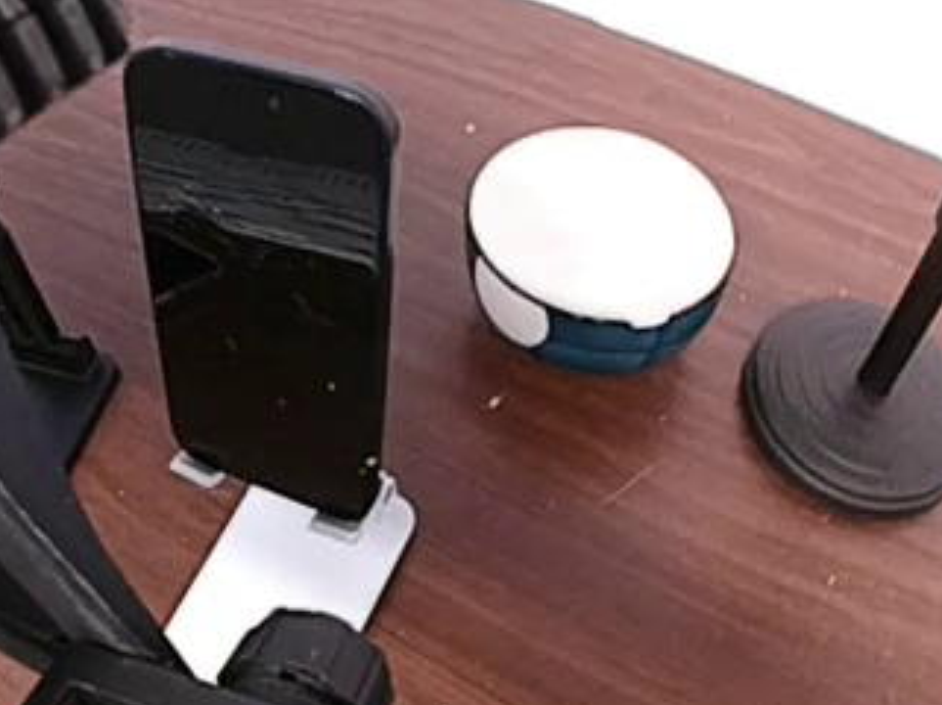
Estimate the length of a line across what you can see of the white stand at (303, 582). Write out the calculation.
True size: about 6.8 cm
Edge pixels: (221, 533), (367, 621)
Apparent size = sqrt((367 - 221)^2 + (621 - 533)^2) = 170 px
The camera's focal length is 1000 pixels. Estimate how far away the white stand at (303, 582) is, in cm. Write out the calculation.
Depth = focal length * true size / apparent size = 1000 * 6.8 / 170 = 40.0 cm
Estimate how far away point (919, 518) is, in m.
0.381
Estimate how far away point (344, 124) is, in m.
0.210
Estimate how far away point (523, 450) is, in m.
0.408
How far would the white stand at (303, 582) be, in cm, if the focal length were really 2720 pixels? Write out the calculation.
Depth = focal length * true size / apparent size = 2720 * 6.8 / 170 = 108.8 cm
